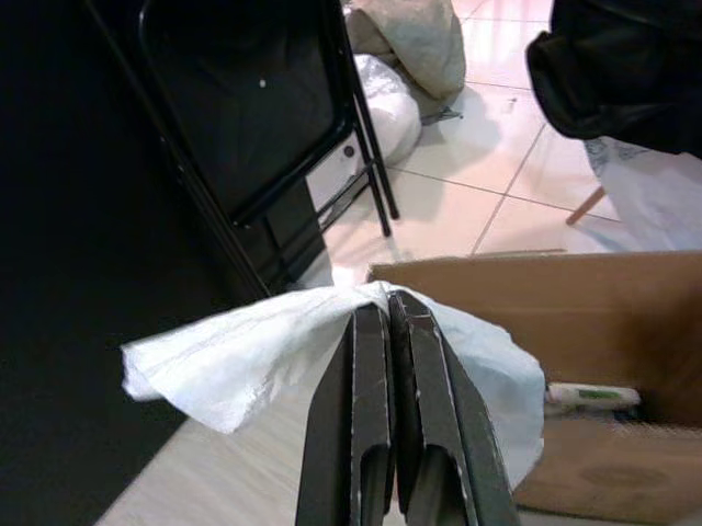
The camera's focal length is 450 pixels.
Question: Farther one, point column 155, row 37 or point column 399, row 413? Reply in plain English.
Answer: Point column 155, row 37, I'd say.

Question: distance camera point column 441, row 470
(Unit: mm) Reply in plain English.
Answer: The depth is 66 mm.

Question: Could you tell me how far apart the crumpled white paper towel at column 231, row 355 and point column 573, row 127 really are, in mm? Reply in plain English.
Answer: I get 759 mm.

